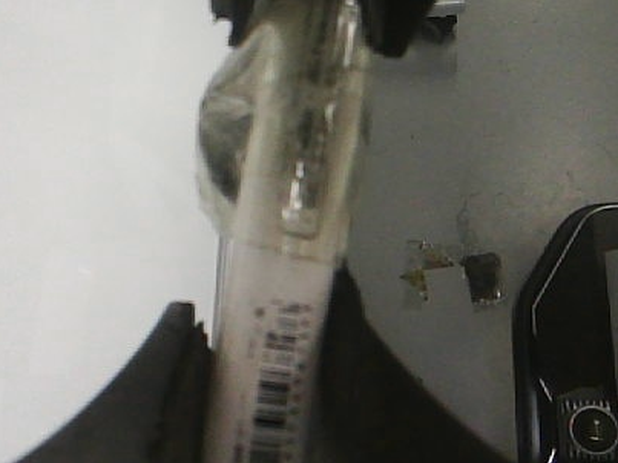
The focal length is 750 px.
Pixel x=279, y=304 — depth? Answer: 4.1 in
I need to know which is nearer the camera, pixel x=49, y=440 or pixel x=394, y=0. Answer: pixel x=49, y=440
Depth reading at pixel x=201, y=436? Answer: 4.3 in
